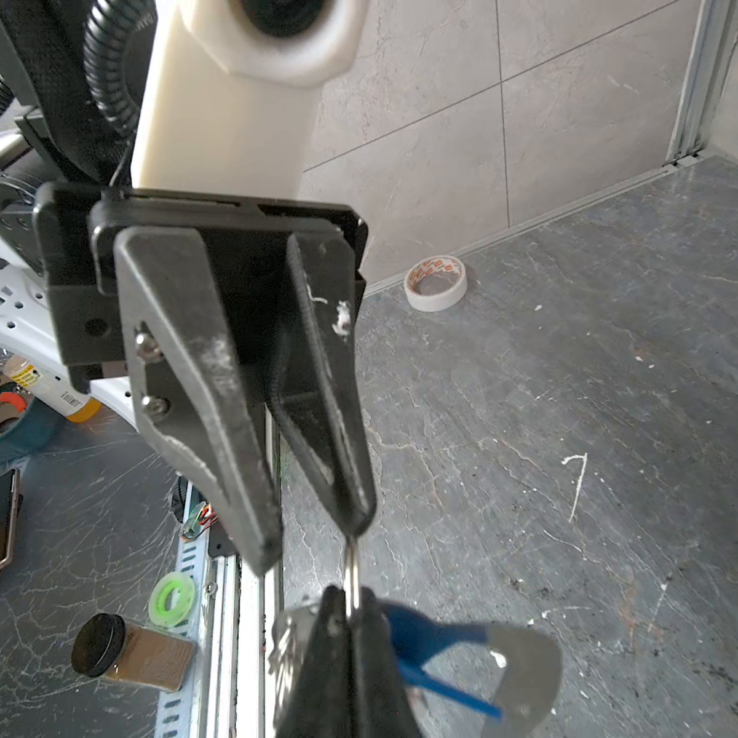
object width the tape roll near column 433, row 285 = 3.6 inches
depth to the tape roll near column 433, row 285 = 24.6 inches
